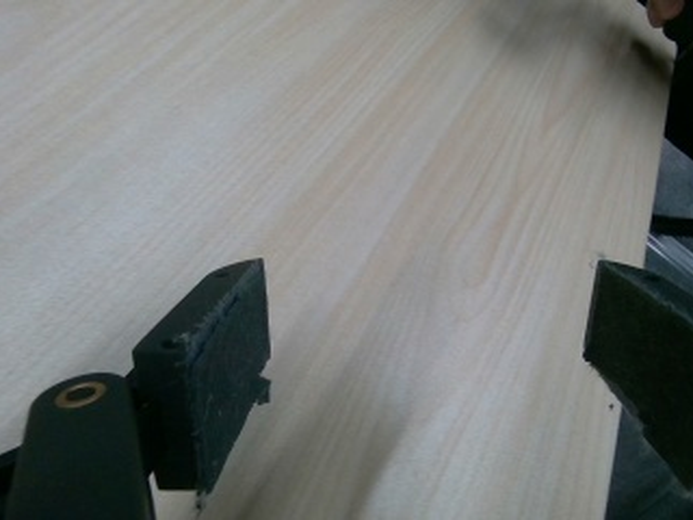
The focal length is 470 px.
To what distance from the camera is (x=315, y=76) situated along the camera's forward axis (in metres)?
0.188

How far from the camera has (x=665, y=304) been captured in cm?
7.3

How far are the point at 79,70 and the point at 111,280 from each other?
7.3cm

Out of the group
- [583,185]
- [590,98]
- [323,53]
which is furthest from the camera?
[590,98]

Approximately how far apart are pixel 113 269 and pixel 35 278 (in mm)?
17

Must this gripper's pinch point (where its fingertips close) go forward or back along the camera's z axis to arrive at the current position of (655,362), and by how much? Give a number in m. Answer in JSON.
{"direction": "back", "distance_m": 0.037}

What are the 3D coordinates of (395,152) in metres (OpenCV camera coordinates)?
(0.020, -0.042, 0.184)

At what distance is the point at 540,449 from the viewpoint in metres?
0.148

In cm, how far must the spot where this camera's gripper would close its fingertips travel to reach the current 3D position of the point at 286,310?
4.7

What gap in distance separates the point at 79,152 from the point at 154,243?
0.035 m

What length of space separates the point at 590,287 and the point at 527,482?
0.287 ft

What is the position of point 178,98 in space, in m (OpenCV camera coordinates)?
(-0.055, -0.054, 0.162)

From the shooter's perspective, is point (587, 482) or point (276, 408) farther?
point (587, 482)

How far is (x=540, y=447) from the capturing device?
148 millimetres

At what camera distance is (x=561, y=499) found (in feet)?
0.468

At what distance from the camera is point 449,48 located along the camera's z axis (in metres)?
0.230

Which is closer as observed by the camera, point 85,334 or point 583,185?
point 85,334

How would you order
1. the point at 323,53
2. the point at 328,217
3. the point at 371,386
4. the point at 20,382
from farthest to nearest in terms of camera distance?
1. the point at 323,53
2. the point at 328,217
3. the point at 371,386
4. the point at 20,382

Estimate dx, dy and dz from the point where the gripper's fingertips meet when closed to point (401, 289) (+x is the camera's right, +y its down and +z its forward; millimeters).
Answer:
(-1, 2, 45)

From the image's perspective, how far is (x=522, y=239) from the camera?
187 mm

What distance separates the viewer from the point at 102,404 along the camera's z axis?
6.4cm

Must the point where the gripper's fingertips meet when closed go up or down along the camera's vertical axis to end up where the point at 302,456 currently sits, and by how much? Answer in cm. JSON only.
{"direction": "down", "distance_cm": 4.4}

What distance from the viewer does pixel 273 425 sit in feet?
0.412

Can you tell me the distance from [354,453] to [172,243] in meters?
0.078

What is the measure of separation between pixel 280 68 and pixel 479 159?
0.090m

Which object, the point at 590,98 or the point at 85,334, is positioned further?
the point at 590,98

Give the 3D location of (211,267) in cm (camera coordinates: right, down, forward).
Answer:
(-3.8, 0.2, 13.9)
